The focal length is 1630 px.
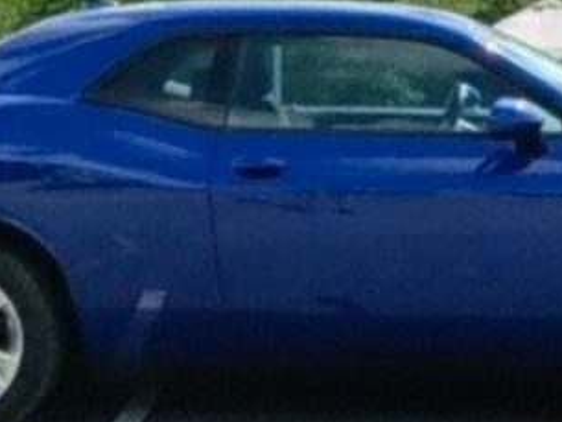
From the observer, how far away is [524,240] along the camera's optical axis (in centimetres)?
486

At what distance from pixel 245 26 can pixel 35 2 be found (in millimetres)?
21731

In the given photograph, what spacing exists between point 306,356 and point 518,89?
3.48 ft

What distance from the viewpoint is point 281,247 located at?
4.92 m

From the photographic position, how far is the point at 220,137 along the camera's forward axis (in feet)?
16.4

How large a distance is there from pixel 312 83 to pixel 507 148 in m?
0.65

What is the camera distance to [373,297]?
494 centimetres

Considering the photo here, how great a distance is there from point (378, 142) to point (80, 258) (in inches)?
38.3

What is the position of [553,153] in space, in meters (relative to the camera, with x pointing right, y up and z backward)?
(0.83, 0.17, -4.91)

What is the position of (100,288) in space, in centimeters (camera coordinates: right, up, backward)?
(-55, -24, -500)

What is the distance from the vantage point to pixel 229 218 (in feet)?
16.1

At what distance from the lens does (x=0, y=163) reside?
498 cm

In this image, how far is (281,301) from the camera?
497 cm

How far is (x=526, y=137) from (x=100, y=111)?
131 cm

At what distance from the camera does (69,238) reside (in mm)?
4977

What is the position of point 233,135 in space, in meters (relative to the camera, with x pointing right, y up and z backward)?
(-0.15, 0.23, -4.99)

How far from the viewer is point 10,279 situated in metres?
5.03

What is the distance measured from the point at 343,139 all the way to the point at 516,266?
65 centimetres
